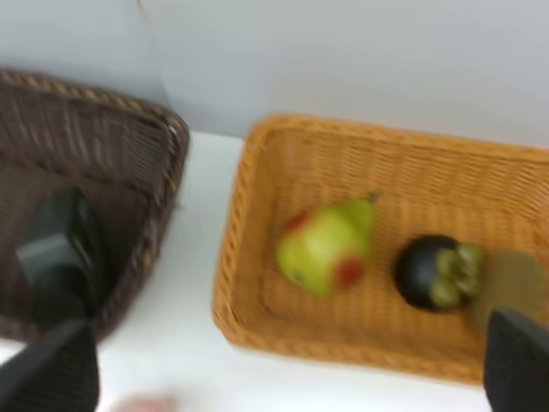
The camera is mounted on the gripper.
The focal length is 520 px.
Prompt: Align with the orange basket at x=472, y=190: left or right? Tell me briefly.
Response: Hmm, right.

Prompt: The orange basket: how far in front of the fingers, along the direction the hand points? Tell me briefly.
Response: Roughly 340 mm.

